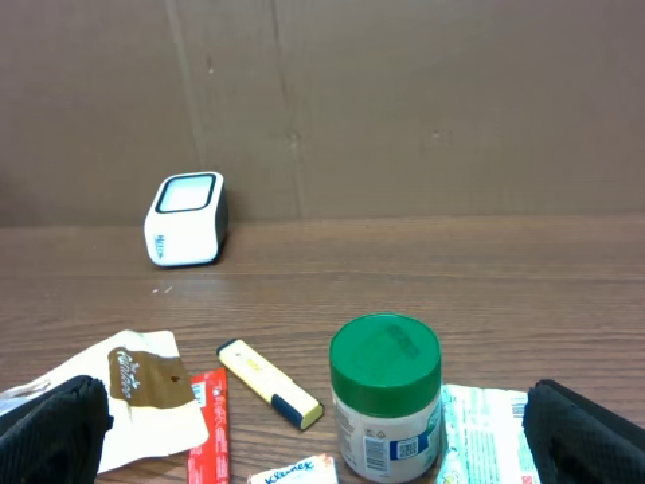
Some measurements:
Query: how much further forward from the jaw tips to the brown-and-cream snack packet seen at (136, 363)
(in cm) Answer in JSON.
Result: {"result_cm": 20.5}
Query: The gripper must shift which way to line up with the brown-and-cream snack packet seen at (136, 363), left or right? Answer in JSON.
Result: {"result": "left"}
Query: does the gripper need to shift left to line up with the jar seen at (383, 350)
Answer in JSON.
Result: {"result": false}
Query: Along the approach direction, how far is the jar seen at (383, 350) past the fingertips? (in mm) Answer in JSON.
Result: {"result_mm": 131}
